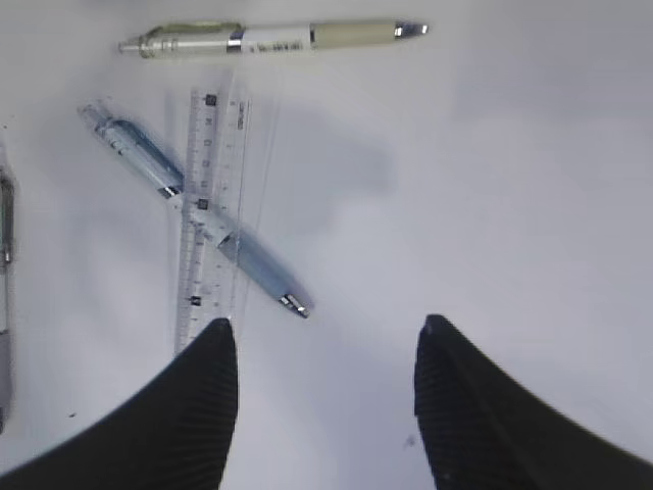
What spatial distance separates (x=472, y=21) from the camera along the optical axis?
0.779 feet

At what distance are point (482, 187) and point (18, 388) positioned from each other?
26.3 centimetres

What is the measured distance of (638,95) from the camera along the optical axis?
233 mm

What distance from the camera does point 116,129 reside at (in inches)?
9.66

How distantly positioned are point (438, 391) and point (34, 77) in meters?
0.254

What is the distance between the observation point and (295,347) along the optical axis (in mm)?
254

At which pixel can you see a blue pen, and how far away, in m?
(260, 270), 0.244 m

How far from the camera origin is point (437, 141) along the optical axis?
0.242m

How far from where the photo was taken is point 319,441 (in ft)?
0.846

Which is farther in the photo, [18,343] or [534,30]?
[18,343]

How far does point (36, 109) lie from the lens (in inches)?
10.08

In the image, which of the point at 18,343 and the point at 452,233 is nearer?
the point at 452,233

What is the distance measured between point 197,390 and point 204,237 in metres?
0.171

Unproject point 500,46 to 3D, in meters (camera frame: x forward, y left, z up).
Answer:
(0.237, -0.081, 0.084)

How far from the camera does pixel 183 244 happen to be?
0.254m

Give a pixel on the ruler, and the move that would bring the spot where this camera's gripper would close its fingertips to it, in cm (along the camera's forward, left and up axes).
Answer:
(206, 153), offset (12.9, 5.9, 6.1)

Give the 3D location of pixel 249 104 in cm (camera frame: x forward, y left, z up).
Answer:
(24.7, 3.9, 5.9)

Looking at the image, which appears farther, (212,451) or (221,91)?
(221,91)

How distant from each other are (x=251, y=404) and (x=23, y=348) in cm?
12.5
